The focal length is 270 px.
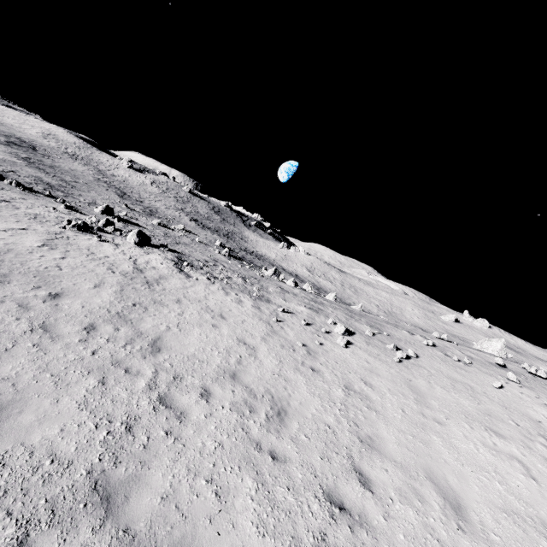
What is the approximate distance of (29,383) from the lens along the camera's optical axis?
5684mm

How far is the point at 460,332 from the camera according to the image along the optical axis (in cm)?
6762

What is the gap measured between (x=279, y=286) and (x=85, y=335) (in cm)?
1710

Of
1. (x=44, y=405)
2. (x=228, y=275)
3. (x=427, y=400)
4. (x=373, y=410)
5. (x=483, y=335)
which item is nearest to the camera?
(x=44, y=405)

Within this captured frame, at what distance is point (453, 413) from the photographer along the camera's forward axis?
942 cm

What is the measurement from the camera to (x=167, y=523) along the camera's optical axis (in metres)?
4.21

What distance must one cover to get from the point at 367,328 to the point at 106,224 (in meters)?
22.4

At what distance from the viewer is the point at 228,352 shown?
9328 mm

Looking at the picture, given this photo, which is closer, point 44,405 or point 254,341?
point 44,405

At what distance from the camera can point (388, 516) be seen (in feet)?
17.6

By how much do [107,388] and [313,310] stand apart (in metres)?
12.7

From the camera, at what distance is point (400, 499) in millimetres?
5812

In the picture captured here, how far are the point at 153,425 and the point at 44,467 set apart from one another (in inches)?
70.6

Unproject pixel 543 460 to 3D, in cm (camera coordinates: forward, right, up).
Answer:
(810, 799, -553)

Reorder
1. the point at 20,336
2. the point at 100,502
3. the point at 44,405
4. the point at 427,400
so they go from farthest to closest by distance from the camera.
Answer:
the point at 427,400
the point at 20,336
the point at 44,405
the point at 100,502

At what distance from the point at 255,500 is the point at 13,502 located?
3.59 metres

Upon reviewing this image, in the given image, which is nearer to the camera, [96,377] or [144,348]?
[96,377]

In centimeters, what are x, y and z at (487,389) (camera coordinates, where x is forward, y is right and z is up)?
(1177, 922, -499)

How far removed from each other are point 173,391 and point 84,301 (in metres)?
5.25

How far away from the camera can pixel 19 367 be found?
5.98 m

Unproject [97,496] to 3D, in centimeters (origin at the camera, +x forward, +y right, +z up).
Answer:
(422, -272, -344)

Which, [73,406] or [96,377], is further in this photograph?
[96,377]

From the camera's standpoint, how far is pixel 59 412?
530 centimetres
